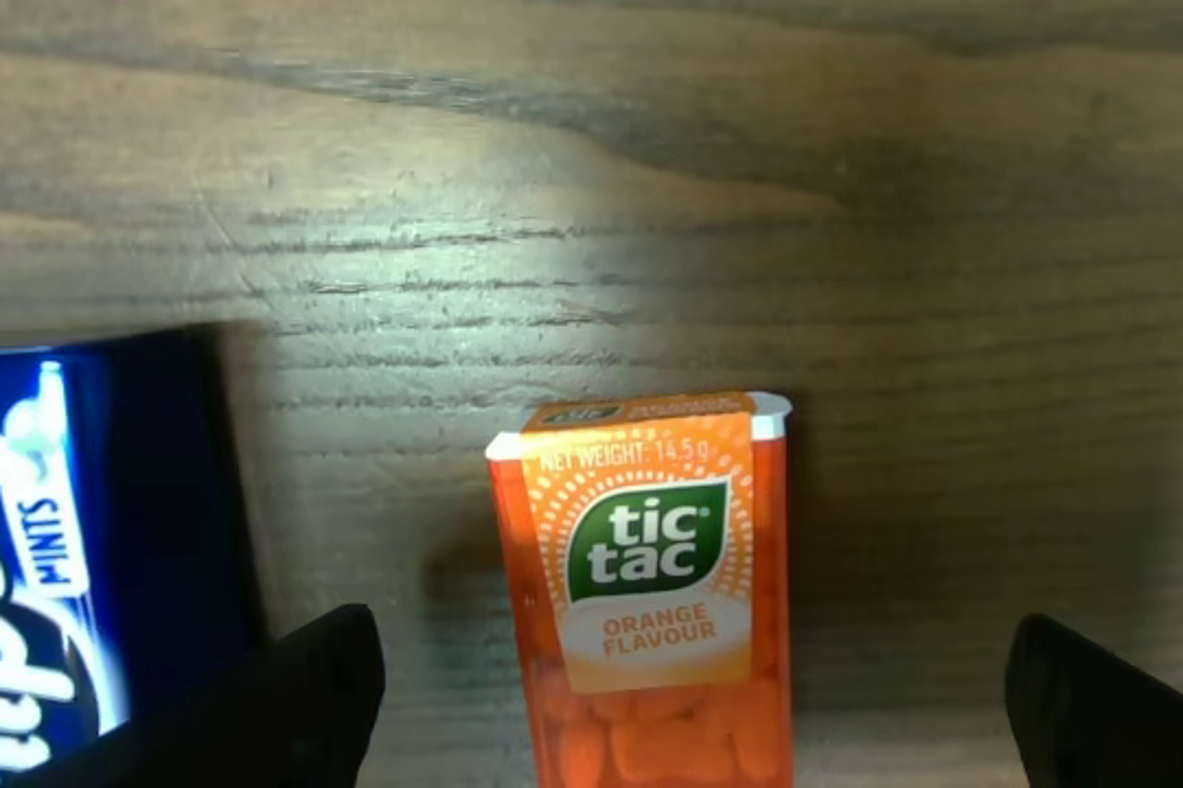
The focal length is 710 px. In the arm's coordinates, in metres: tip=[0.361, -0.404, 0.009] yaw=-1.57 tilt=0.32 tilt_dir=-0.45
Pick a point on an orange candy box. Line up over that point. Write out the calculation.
Orange candy box: pixel (647, 596)
Going straight down, the gripper lands at: (681, 658)
Gap right in the image ≈ -0.005 m
Gap up in the image ≈ 0.011 m
Image right, in the arm's axes = (cos(yaw), sin(yaw)) = (cos(-1.57), sin(-1.57)) = (0.001, -1.000)
Image up, in the arm's axes = (-sin(yaw), cos(yaw)) = (1.000, 0.001)
Move = gap right × image right + gap up × image up = -0.005 × (0.001, -1.000) + 0.011 × (1.000, 0.001) = (0.011, 0.005) m
New position = tip + move = (0.361, -0.404) + (0.011, 0.005) = (0.372, -0.399) m
Distance to move = √(0.011² + 0.005²) = 0.012 m
Lined up before moving (within 0.02 m)? 0.012 < 0.02, so yes
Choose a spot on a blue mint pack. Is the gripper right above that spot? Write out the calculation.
Blue mint pack: pixel (82, 548)
Going straight down, the gripper lands at: (681, 658)
Gap right in the image ≈ -0.072 m
Gap up in the image ≈ 0.020 m
Image right, in the arm's axes = (cos(yaw), sin(yaw)) = (cos(-1.57), sin(-1.57)) = (0.001, -1.000)
Image up, in the arm's axes = (-sin(yaw), cos(yaw)) = (1.000, 0.001)
Move = gap right × image right + gap up × image up = -0.072 × (0.001, -1.000) + 0.020 × (1.000, 0.001) = (0.020, 0.072) m
New position = tip + move = (0.361, -0.404) + (0.020, 0.072) = (0.381, -0.332) m
Distance to move = √(0.020² + 0.072²) = 0.075 m
Lined up (within 0.02 m)? 0.075 ≥ 0.02, so no
